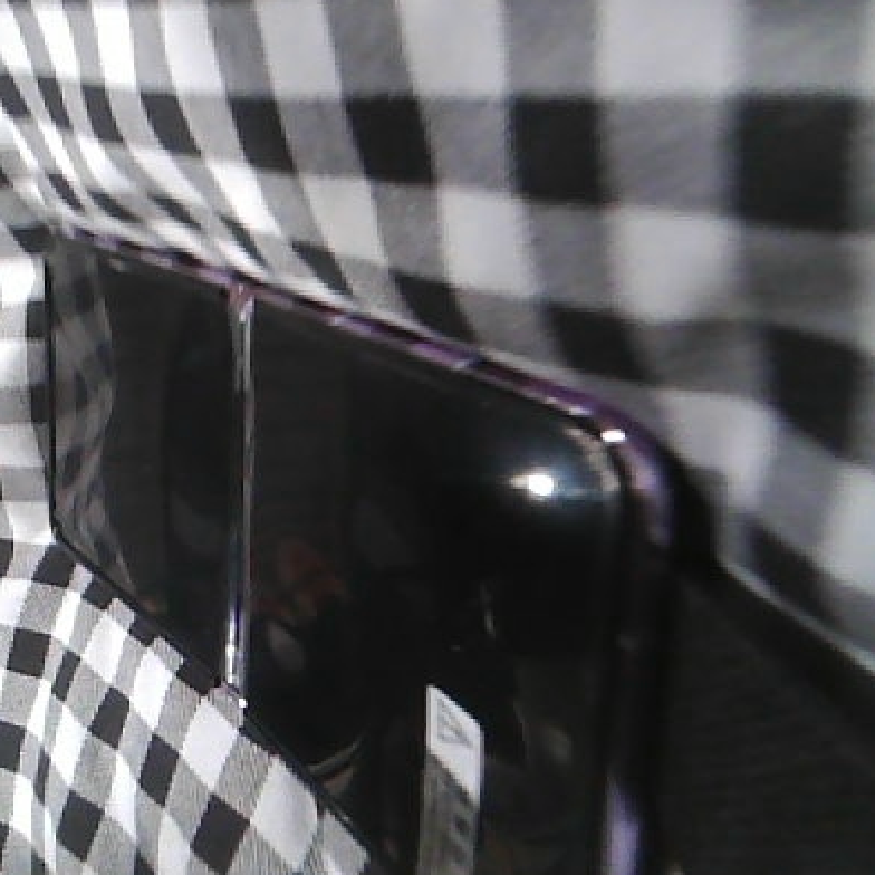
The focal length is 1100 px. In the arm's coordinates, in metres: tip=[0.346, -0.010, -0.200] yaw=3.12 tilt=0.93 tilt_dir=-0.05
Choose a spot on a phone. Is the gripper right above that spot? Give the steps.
Phone: at (414, 603)
Spot straight below the gripper: (449, 585)
Error right in the picture ≈ -0.006 m
Error up in the picture ≈ -0.006 m
Picture right, in the arm's axes = (cos(yaw), sin(yaw)) = (cos(3.12), sin(3.12)) = (-1.000, 0.022)
Picture up, in the arm's axes = (-sin(yaw), cos(yaw)) = (-0.022, -1.000)
Move = error right × picture right + error up × picture up = -0.006 × (-1.000, 0.022) + (-0.006) × (-0.022, -1.000) = (0.006, 0.006) m
Target = tip + move = (0.346, -0.010) + (0.006, 0.006) = (0.352, -0.004) m
Distance to move = √(0.006² + 0.006²) = 0.008 m
Lined up (within 0.02 m)? 0.008 < 0.02, so yes
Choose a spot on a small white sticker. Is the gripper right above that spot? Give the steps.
Small white sticker: at (449, 757)
Spot straight below the gripper: (449, 585)
Error right in the picture ≈ 0.003 m
Error up in the picture ≈ -0.023 m
Picture right, in the arm's axes = (cos(yaw), sin(yaw)) = (cos(3.12), sin(3.12)) = (-1.000, 0.022)
Picture up, in the arm's axes = (-sin(yaw), cos(yaw)) = (-0.022, -1.000)
Move = error right × picture right + error up × picture up = 0.003 × (-1.000, 0.022) + (-0.023) × (-0.022, -1.000) = (-0.002, 0.023) m
Target = tip + move = (0.346, -0.010) + (-0.002, 0.023) = (0.344, 0.013) m
Distance to move = √((-0.002)² + 0.023²) = 0.023 m
Lined up (within 0.02 m)? 0.023 ≥ 0.02, so no
